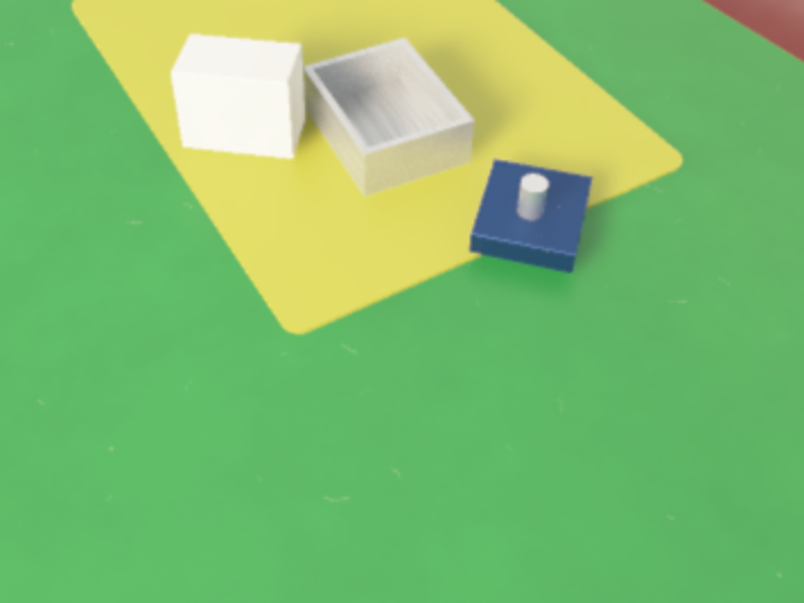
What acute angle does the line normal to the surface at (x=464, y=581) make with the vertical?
0°

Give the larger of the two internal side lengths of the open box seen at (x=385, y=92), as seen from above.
3.2 inches

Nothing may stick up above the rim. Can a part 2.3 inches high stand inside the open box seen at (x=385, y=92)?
no

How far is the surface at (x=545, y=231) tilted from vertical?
89°

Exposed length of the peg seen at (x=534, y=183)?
0.8 inches

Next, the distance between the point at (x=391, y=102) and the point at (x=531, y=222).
5.4 inches

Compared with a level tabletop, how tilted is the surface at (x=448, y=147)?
90°

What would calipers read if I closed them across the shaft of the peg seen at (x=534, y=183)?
0.6 inches

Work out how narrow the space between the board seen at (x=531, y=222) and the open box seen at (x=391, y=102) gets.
0.7 inches

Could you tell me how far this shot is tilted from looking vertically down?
40°

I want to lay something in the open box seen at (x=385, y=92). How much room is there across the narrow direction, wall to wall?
2.4 inches

